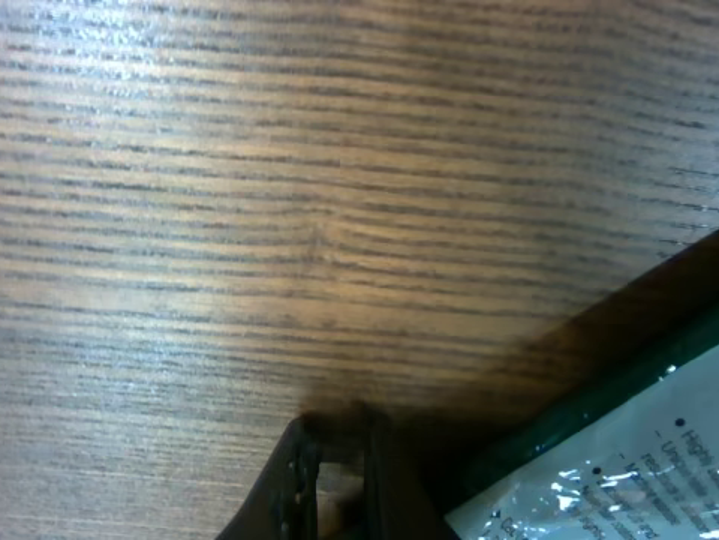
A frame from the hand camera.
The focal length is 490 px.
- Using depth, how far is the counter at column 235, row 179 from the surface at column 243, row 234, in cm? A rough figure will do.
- 1 cm
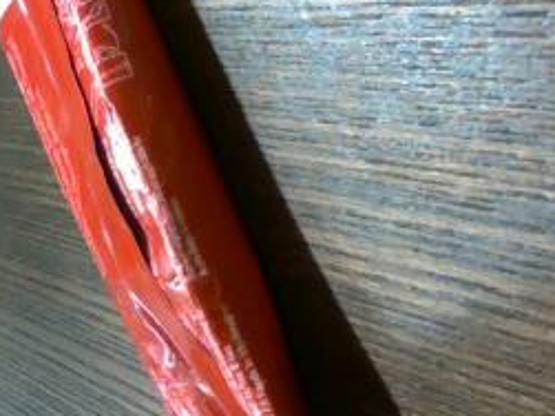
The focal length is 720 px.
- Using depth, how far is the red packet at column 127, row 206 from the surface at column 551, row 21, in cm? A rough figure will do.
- 6 cm
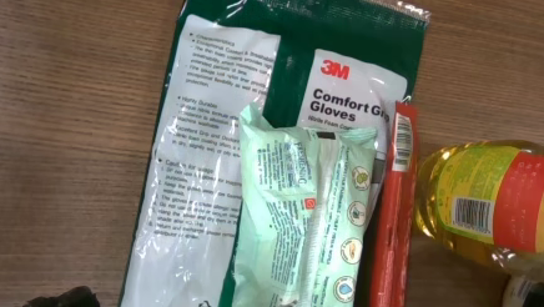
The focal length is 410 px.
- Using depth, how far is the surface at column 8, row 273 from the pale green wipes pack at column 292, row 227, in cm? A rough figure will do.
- 15 cm
